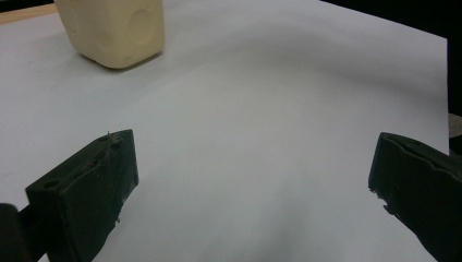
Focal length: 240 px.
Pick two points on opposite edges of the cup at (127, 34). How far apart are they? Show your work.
Physical span ≈ 9.6 cm
Endpoints: (68, 34), (163, 34)
Span in pixels = 163 − 68 = 95 px
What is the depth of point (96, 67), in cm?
25.4
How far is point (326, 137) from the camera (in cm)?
21.7
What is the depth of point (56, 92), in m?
0.219
